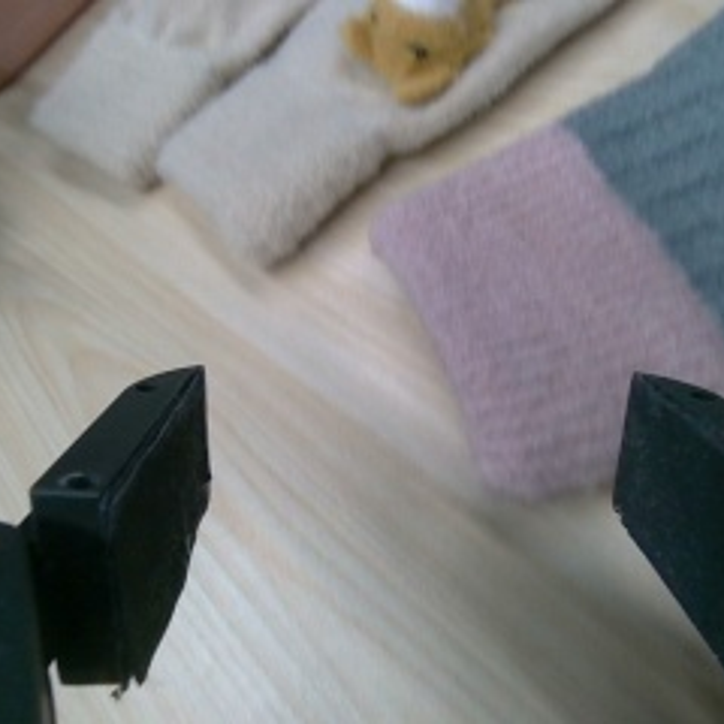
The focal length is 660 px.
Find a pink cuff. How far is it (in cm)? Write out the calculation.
Location: (532, 324)
Endpoints: (444, 368), (668, 256)
Size in the image = sqrt((668 - 444)^2 + (368 - 256)^2) = 250 px
Actual size: about 5.0 cm
Distance = focal length * actual size / size in the image = 660 * 5.0 / 250 = 13.2 cm
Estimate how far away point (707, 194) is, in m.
0.136
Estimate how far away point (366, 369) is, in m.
0.164
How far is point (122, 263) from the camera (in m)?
0.222
